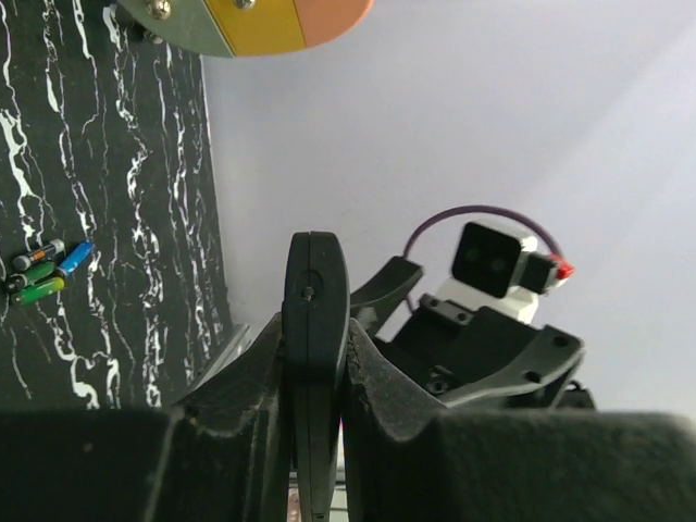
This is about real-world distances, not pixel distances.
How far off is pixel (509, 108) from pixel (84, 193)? 58.9 cm
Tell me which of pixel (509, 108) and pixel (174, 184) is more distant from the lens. pixel (509, 108)
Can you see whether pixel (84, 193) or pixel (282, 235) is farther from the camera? pixel (282, 235)
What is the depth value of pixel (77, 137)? 37.9 cm
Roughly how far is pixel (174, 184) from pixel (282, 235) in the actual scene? 24.6 cm
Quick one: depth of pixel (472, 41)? 69.4 cm
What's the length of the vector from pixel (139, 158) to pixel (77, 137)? 10.3 cm
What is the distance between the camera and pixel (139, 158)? 48.1 cm
